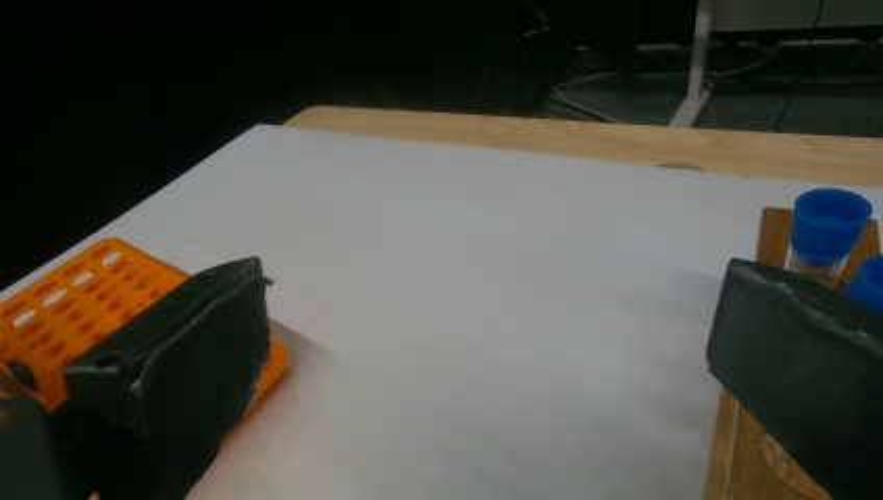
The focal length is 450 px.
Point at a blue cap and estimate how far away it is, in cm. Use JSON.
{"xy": [831, 211], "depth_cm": 12.6}
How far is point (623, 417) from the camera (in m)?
0.220
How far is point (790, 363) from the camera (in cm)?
6.9
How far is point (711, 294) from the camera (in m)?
0.260
